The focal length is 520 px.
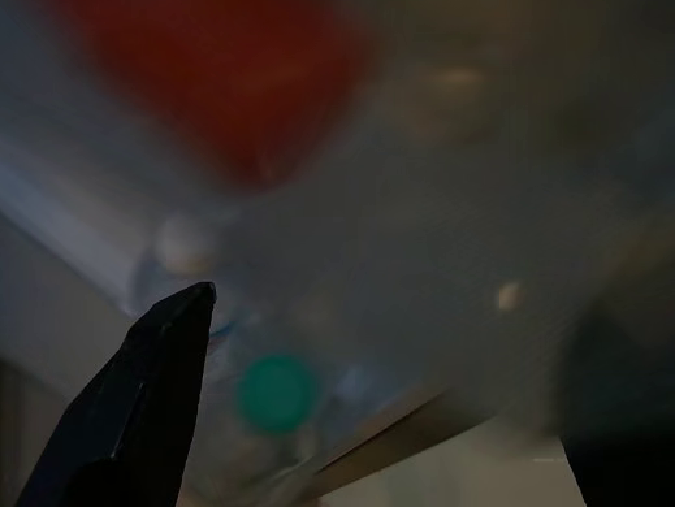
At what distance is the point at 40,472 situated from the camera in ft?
0.20

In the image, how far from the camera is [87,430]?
0.07 meters

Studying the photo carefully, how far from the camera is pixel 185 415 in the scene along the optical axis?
0.292ft

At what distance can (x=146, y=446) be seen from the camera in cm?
7.0

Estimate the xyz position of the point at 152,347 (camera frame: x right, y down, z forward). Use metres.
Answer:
(-0.028, 0.014, 0.079)

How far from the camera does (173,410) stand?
82 millimetres

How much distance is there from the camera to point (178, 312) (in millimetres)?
89

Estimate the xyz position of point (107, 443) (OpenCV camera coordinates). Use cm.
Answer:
(-2.8, 2.4, 6.4)

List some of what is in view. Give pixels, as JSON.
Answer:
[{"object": "teal cap", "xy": [277, 391]}]

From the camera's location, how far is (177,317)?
8.8 cm

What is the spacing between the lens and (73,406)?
71 millimetres
